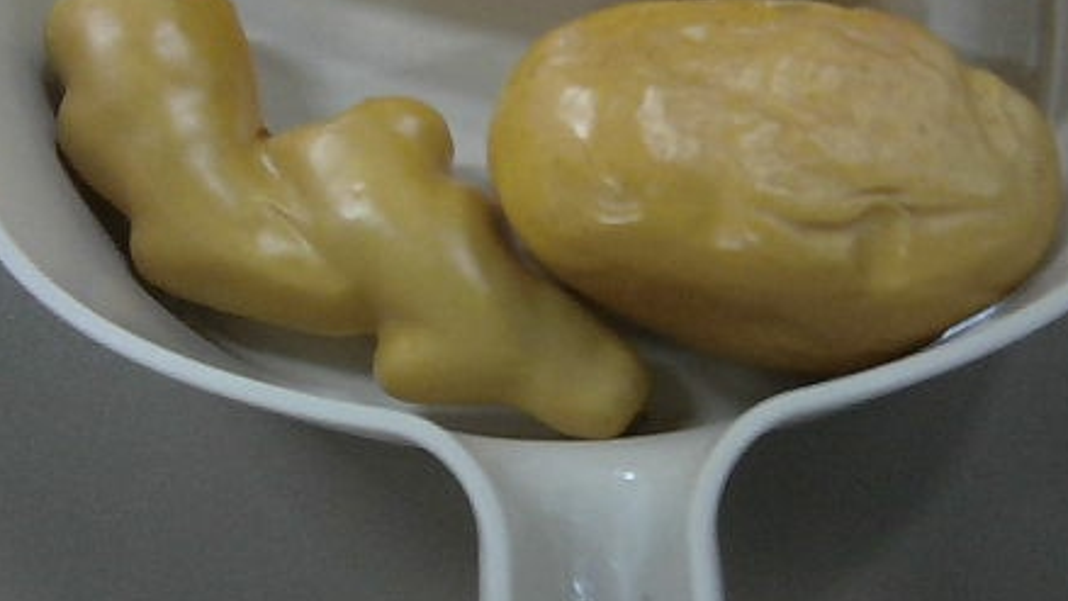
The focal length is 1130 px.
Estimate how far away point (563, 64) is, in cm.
17.7
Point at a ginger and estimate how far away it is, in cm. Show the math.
Pixel: (334, 229)
Edge pixels: (47, 51), (641, 404)
Apparent size = sqrt((641 - 47)**2 + (404 - 51)**2) = 691 px
Real size ~ 12.3 cm
Distance = focal length * real size / apparent size = 1130 * 12.3 / 691 = 20.1 cm
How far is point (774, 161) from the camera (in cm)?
16.7
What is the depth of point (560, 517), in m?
0.151
